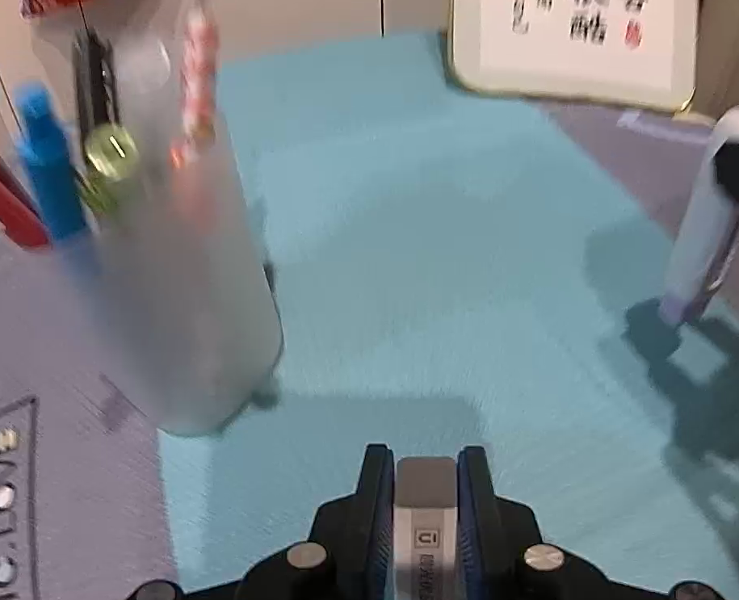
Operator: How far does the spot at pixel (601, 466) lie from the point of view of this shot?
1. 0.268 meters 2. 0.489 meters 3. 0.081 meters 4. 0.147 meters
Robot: 4
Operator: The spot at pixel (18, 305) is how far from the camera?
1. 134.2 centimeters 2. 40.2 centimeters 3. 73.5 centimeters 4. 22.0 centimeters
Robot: 4
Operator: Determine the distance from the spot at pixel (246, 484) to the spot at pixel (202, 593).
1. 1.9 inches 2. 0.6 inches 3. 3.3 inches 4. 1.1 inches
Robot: 3
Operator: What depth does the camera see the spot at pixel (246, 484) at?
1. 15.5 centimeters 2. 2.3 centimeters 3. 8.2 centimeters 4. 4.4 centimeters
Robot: 1
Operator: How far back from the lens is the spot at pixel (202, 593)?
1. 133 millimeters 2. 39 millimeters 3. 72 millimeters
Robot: 3
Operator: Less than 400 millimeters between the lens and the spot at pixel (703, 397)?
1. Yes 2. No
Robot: 1
